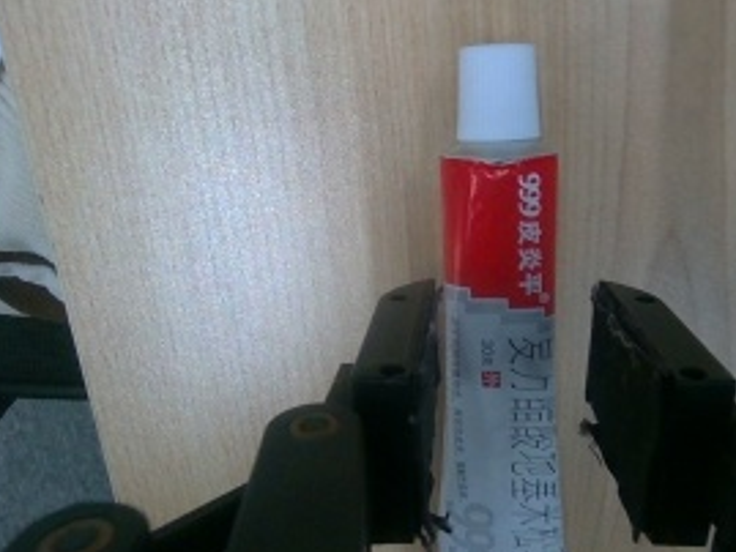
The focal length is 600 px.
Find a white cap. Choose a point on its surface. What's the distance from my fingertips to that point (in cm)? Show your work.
Where the fingertips would meet: at (503, 340), depth ≈ 11.2 cm
White cap: at (499, 107), depth ≈ 8.3 cm
Forward = object depth − fingertip depth = 8.3 − 11.2 = -2.9 cm
Right of the fingertips ≈ -0.3 cm
Down from the fingertips ≈ -3.4 cm
Straight-line distance = √(forward² + right² + down²) = √((-2.9)² + (-0.3)² + (-3.4)²) = 4.5 cm
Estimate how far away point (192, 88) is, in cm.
11.2
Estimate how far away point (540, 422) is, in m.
0.111
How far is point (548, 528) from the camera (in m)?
0.130
